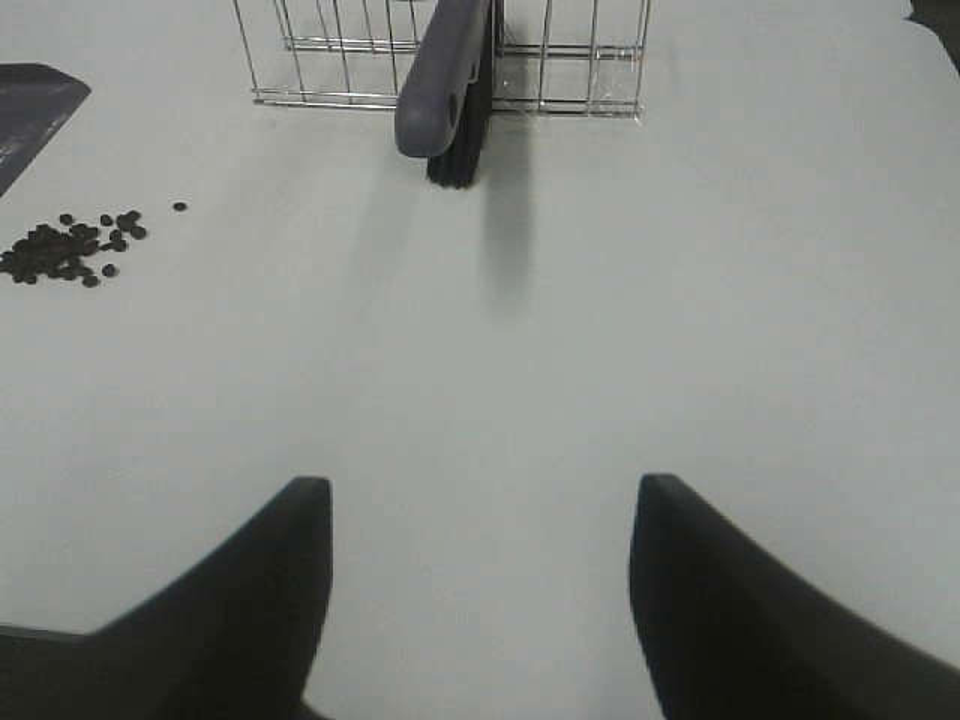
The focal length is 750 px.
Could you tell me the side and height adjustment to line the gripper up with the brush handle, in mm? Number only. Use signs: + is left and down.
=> [11, -62]
